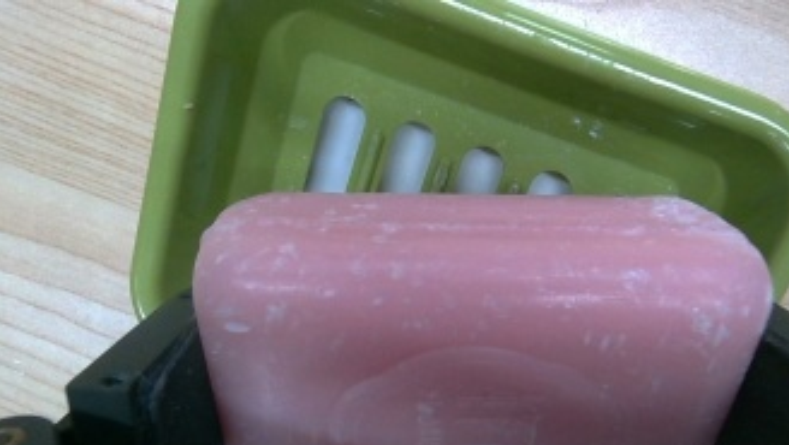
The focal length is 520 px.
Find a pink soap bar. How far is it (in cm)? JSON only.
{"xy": [477, 349], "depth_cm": 6.3}
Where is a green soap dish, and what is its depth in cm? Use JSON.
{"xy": [520, 90], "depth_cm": 11.2}
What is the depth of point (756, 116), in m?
0.09
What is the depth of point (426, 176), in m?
0.13
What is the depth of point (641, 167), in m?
0.12
